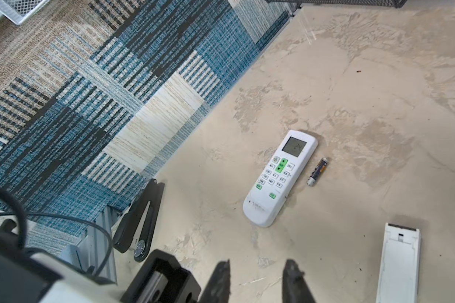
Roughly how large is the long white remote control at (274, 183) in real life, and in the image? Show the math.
Real size ~ 14.7 cm
Opposite edges: (252, 221), (305, 133)
Apparent size = sqrt((305 - 252)**2 + (221 - 133)**2) = 103 px
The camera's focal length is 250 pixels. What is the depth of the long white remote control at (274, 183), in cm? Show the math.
Distance = focal length * real size / apparent size = 250 * 14.7 / 103 = 35.7 cm
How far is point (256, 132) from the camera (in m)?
0.480
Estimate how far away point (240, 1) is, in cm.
64.7
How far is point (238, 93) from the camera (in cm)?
59.2
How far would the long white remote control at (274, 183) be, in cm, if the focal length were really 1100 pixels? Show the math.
Distance = focal length * real size / apparent size = 1100 * 14.7 / 103 = 157.0 cm
